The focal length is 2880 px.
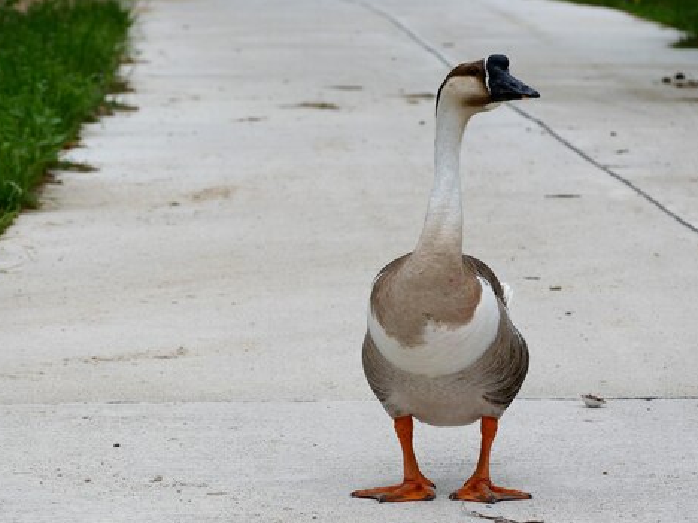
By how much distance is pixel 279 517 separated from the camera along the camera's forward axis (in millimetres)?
7674

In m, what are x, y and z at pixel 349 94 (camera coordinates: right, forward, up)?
(0.01, 22.57, 1.31)

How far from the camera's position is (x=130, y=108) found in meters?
21.0

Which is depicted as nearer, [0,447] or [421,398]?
[421,398]

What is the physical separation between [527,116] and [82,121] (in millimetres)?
3220

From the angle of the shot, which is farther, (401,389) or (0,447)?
(0,447)

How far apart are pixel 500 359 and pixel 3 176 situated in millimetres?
7859

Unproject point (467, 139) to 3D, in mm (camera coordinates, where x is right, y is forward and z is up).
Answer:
(775, 18863, 800)

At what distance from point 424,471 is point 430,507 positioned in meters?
0.61

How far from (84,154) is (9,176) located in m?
2.64

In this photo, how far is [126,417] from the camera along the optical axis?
9269 mm

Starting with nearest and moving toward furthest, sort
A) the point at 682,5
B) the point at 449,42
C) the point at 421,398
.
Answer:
the point at 421,398 → the point at 449,42 → the point at 682,5

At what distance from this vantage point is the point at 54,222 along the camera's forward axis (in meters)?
14.4

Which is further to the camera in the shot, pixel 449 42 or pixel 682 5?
pixel 682 5

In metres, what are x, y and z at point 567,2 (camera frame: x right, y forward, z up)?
(2.99, 39.41, 3.55)

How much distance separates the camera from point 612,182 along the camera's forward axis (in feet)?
52.8

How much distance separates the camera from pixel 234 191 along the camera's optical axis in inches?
624

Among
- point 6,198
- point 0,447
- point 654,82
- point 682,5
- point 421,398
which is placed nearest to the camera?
point 421,398

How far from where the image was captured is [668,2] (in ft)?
126

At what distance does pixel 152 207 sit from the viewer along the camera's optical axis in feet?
49.3

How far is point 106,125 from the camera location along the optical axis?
1962 centimetres

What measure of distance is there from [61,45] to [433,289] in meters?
16.1

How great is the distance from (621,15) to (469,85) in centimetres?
2832
